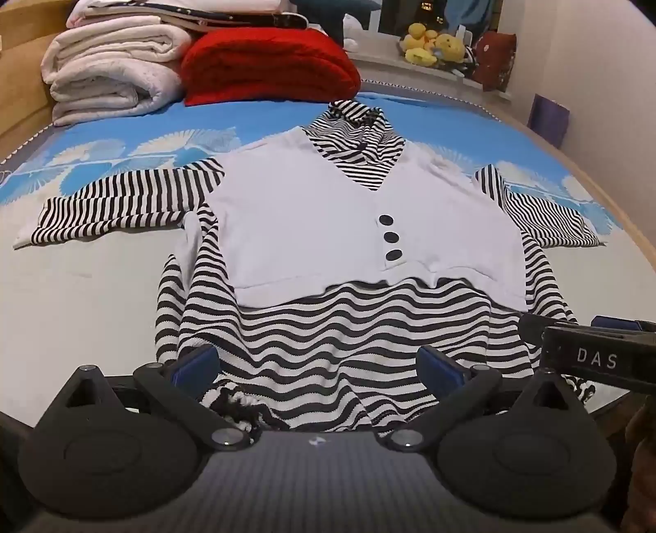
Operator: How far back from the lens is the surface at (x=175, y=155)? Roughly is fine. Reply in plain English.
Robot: Looks like 538 mm.
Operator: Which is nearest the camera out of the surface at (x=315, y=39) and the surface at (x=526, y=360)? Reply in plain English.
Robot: The surface at (x=526, y=360) is nearer the lens.
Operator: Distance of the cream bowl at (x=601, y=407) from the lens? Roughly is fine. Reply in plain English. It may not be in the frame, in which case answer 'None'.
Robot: None
